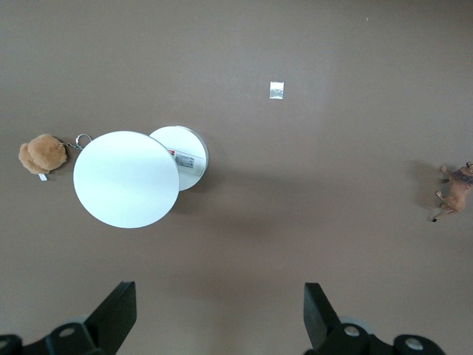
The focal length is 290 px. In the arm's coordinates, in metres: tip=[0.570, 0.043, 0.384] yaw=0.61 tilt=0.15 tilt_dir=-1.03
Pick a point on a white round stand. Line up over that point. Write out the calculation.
White round stand: pixel (186, 146)
Spot straight below the gripper: (235, 165)
Error right in the image ≈ -0.084 m
Error up in the image ≈ 0.042 m
Image right, in the arm's axes = (cos(yaw), sin(yaw)) = (cos(0.61), sin(0.61)) = (0.820, 0.573)
Image up, in the arm's axes = (-sin(yaw), cos(yaw)) = (-0.573, 0.820)
Move = error right * image right + error up * image up = -0.084 * (0.820, 0.573) + 0.042 * (-0.573, 0.820) = (-0.093, -0.014) m
Target = tip + move = (0.570, 0.043) + (-0.093, -0.014) = (0.477, 0.029) m
Length of the move = sqrt((-0.093)^2 + (-0.014)^2) = 0.094 m
Lined up before the move (within 0.02 m)? 0.094 >= 0.02, so no
